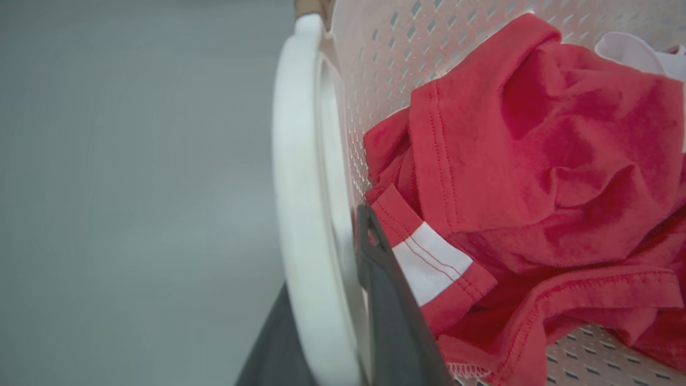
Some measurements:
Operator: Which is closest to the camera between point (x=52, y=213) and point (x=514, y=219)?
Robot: point (x=514, y=219)
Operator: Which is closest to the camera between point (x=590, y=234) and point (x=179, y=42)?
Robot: point (x=590, y=234)
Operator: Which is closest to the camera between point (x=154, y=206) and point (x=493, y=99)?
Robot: point (x=493, y=99)
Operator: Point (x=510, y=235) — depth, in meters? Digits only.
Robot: 0.134
